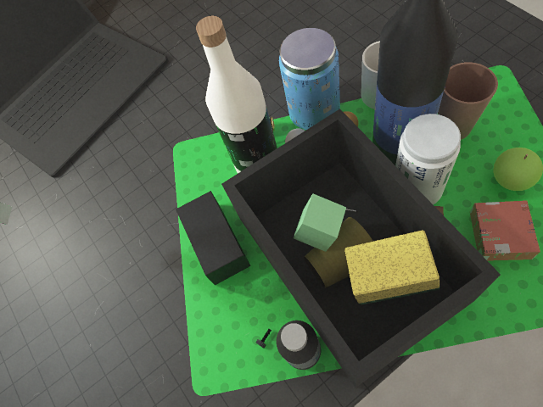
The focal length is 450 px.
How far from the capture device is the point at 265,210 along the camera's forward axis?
71.4 cm

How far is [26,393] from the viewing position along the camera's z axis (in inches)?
25.51

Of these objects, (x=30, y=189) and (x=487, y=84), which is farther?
(x=30, y=189)

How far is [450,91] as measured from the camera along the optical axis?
693 mm

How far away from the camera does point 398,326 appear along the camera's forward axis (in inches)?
23.85

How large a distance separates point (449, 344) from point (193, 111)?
22.68 inches

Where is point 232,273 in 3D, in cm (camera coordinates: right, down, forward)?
(-5.8, 10.5, 67.0)

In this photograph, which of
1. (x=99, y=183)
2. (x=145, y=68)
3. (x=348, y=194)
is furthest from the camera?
(x=145, y=68)

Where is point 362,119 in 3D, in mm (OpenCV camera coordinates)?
(156, -145, 767)

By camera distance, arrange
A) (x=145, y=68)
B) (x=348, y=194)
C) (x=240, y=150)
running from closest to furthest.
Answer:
(x=240, y=150) → (x=348, y=194) → (x=145, y=68)

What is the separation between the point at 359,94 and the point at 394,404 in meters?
1.003

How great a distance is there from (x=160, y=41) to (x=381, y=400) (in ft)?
3.865

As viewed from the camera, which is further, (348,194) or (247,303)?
(348,194)

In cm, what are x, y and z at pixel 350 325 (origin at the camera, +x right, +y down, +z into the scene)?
(10.9, 16.8, 61.6)

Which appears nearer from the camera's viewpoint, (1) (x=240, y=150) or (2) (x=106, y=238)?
(1) (x=240, y=150)

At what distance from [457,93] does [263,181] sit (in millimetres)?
340

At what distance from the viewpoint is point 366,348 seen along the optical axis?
600mm

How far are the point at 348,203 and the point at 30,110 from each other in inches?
25.60

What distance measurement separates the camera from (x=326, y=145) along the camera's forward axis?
66.5 cm

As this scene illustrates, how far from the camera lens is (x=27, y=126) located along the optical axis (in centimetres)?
86.7

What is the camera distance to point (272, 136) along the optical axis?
671mm

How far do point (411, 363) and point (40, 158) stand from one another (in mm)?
1188

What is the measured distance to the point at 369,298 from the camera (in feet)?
1.779
